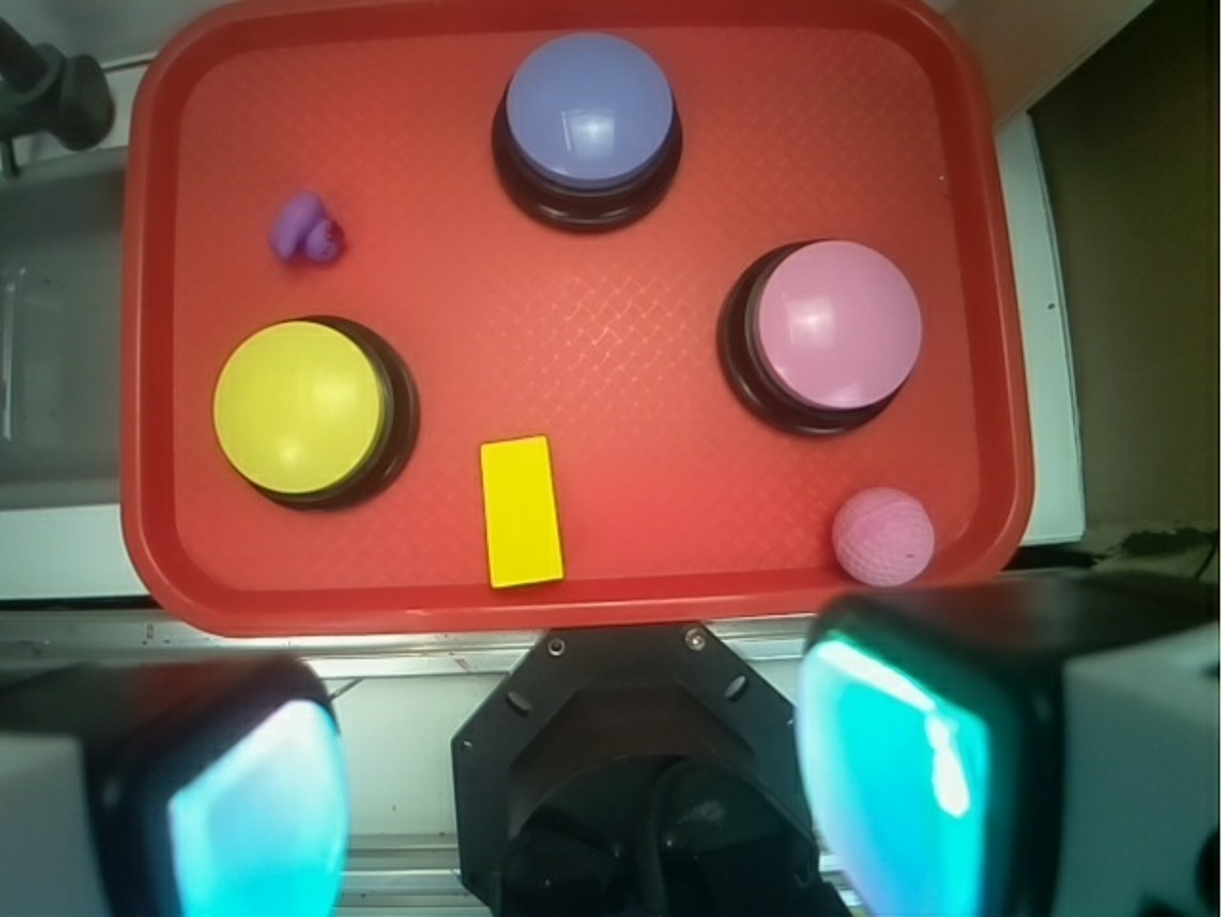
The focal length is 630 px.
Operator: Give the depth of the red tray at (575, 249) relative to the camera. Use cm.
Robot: Somewhere near 28.2 centimetres.
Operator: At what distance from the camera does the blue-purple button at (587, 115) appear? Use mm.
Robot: 250 millimetres or so.
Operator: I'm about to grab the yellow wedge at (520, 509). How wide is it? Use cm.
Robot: About 2.9 centimetres across.
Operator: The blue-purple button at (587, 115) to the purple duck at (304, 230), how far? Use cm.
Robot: Roughly 12.6 centimetres.
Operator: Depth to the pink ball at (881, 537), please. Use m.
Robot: It's 0.248 metres away.
